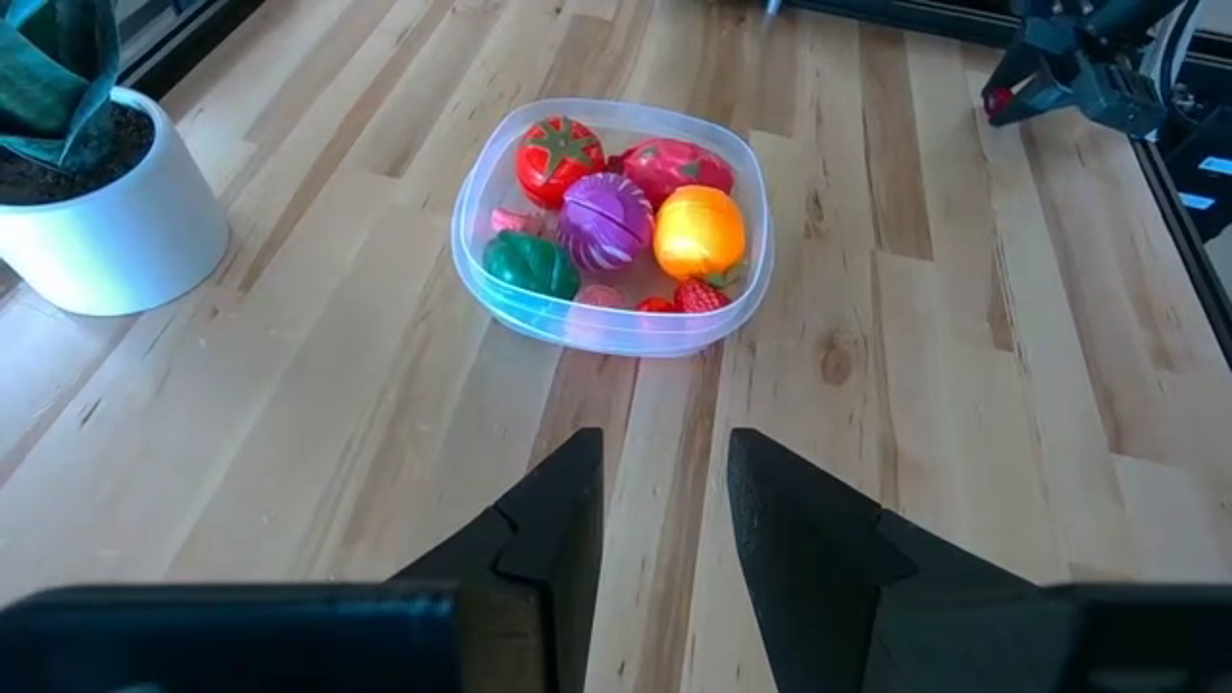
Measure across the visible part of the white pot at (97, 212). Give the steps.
Actual span ≈ 9.7 cm
Opposite edges: (47, 297), (190, 154)
Span in the image = sqrt((190 - 47)^2 + (297 - 154)^2) = 202 px
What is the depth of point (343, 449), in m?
0.291
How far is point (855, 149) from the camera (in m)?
0.461
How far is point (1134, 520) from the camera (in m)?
0.307
